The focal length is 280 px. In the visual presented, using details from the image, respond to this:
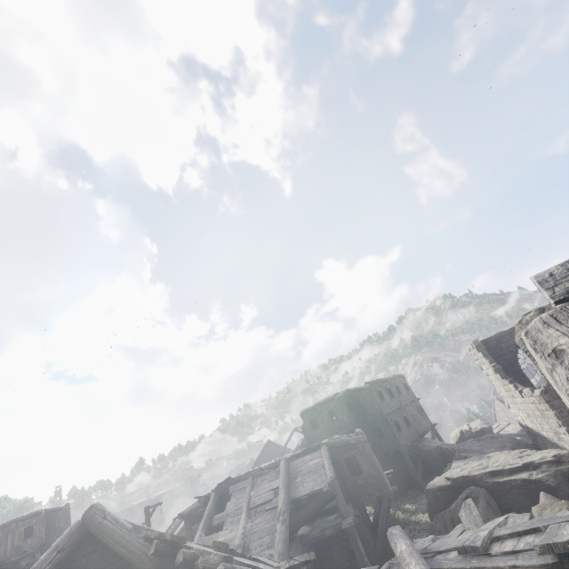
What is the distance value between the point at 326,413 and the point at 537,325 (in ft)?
88.5

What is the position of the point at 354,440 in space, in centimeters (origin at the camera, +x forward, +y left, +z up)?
(1622, -398, -889)

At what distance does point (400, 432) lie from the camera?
81.1 ft

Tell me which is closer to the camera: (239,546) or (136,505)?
(239,546)

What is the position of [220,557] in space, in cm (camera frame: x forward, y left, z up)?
(504, 113, -485)

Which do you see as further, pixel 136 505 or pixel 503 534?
pixel 136 505

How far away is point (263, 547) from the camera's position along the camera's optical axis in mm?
11734

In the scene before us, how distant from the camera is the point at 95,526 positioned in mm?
6125

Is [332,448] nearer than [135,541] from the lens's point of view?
No

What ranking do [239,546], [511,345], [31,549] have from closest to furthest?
[239,546] < [511,345] < [31,549]

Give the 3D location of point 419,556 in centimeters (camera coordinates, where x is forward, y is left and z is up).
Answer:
(530, -251, -506)

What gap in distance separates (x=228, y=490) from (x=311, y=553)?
14.3 metres

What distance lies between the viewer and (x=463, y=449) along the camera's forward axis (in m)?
20.6

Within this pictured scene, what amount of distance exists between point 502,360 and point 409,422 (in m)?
10.4

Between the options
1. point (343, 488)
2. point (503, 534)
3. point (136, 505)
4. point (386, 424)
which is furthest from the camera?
point (136, 505)

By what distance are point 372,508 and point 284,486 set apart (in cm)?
1274

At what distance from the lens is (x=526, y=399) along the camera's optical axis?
687 inches

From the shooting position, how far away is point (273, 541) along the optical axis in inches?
464

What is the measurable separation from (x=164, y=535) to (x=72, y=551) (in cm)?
205

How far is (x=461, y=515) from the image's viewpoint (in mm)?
7676

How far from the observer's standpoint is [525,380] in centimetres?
2055

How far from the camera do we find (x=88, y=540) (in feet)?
20.7

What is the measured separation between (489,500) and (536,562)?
40.6 feet
